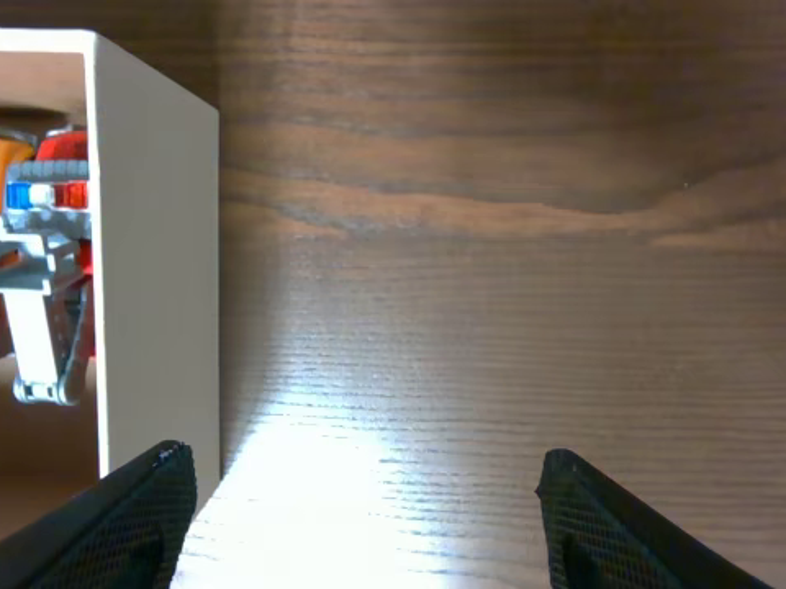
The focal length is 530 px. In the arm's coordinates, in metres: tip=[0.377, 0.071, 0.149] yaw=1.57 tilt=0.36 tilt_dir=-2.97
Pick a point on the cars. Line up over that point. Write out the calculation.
Cars: pixel (0, 260)
Spot straight below the gripper: (386, 341)
Error right in the image: about -0.126 m
Error up in the image: about 0.038 m
Image right, in the arm's axes = (cos(yaw), sin(yaw)) = (cos(1.57), sin(1.57)) = (0.001, 1.000)
Image up, in the arm's axes = (-sin(yaw), cos(yaw)) = (-1.000, 0.001)
Move = error right * image right + error up * image up = -0.126 * (0.001, 1.000) + 0.038 * (-1.000, 0.001) = (-0.038, -0.126) m
Goal = tip + move = (0.377, 0.071) + (-0.038, -0.126) = (0.339, -0.055) m
Distance to move = sqrt((-0.038)^2 + (-0.126)^2) = 0.132 m
Lined up to begin with (within 0.02 m)? 0.132 >= 0.02, so no
